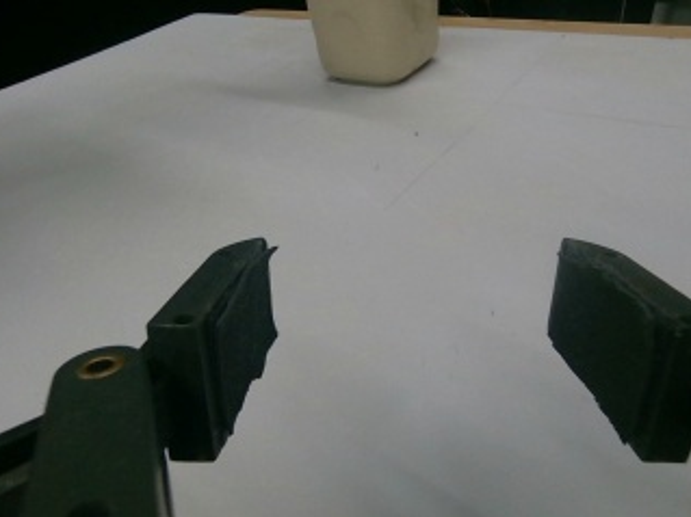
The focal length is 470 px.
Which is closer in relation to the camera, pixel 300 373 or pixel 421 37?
pixel 300 373

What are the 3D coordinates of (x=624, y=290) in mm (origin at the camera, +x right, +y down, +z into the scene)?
(47, 5, 75)

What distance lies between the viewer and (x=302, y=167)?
286 mm

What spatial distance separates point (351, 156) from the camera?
28.7 cm

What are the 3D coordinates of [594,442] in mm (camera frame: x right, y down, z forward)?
(74, 55, 134)

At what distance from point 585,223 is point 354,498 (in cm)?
15.2

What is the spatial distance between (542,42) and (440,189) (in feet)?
0.752

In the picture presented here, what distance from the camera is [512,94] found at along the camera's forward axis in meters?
0.315

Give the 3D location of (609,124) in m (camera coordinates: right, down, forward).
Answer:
(0.154, -0.078, 0.265)

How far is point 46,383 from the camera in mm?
191

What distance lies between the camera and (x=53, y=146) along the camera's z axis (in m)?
0.378

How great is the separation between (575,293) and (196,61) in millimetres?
493

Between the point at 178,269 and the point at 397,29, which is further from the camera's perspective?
the point at 397,29

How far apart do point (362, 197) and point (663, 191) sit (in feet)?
0.477

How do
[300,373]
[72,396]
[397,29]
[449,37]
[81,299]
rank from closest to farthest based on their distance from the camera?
[72,396] < [300,373] < [81,299] < [397,29] < [449,37]

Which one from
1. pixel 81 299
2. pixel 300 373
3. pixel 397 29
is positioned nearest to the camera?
pixel 300 373

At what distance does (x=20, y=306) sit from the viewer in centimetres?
23.1

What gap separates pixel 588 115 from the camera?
27.6 cm

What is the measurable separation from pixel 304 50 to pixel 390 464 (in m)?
0.423

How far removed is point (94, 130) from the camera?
0.388 m

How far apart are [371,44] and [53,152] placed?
9.93 inches

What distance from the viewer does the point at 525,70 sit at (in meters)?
0.343

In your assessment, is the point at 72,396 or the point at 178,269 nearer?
the point at 72,396
